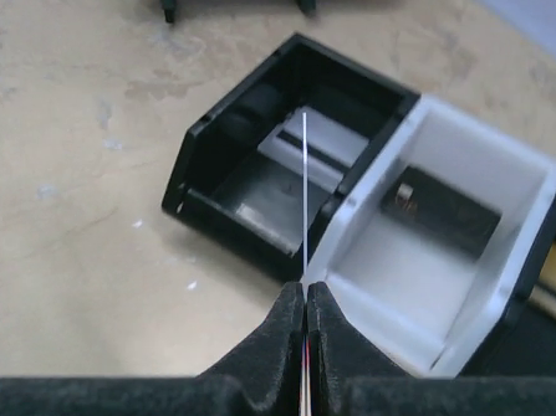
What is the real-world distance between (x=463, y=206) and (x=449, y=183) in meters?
0.024

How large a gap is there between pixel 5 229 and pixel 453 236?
13.95 inches

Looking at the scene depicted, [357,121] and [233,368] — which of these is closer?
[233,368]

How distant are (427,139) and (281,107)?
0.131 meters

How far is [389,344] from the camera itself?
0.321 m

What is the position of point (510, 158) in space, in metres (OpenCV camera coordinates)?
(0.177, -0.038, 0.363)

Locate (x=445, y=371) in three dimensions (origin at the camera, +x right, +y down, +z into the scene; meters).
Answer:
(0.109, 0.107, 0.305)

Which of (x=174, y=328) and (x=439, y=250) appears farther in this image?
(x=439, y=250)

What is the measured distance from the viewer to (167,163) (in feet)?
1.418

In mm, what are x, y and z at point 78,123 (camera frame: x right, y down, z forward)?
(-177, -75, 452)

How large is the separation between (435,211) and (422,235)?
0.023m

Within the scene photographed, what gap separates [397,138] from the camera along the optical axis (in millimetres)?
357

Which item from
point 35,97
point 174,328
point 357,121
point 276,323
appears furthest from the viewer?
point 35,97

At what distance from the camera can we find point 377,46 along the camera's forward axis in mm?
532

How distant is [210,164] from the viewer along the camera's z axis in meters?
0.386

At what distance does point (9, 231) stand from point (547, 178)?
407 mm

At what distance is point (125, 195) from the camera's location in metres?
0.412

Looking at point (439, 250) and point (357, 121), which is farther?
point (357, 121)

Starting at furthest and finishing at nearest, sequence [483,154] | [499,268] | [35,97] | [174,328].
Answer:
[35,97] → [483,154] → [174,328] → [499,268]

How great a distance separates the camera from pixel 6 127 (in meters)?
0.445

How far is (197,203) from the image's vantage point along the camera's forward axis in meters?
0.362

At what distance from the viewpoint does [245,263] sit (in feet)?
1.254
